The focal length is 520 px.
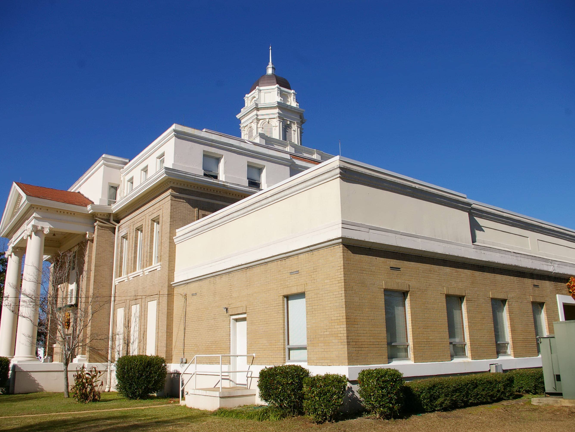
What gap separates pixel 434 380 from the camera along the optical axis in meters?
13.7

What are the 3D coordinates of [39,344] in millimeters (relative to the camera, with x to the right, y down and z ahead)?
(-27116, 14064, 55991)

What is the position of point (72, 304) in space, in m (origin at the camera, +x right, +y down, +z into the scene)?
(-11.76, 4.83, 28.10)

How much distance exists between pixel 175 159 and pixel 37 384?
13006 millimetres

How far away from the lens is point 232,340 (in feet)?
58.9

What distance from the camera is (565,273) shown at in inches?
860

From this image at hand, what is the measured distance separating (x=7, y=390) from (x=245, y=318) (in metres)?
15.1

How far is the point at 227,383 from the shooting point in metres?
17.6

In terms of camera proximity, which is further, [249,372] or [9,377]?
[9,377]

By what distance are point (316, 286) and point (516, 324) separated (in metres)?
8.65

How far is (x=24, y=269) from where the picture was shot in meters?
26.9

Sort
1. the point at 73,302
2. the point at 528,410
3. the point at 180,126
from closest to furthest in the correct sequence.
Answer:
the point at 528,410
the point at 180,126
the point at 73,302

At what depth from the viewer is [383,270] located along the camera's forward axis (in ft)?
49.0

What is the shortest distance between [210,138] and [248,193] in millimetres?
3242

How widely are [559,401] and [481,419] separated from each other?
2.62 m

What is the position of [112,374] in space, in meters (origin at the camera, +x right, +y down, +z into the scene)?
(-8.42, 7.64, 24.77)

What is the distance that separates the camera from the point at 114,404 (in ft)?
59.6

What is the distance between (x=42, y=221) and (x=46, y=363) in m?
7.19

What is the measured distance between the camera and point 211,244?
20.1 metres

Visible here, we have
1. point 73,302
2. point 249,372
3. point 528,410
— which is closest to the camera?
point 528,410

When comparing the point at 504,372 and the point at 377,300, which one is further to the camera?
the point at 504,372

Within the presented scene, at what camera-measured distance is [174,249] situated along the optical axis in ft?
74.2

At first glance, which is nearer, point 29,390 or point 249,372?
point 249,372
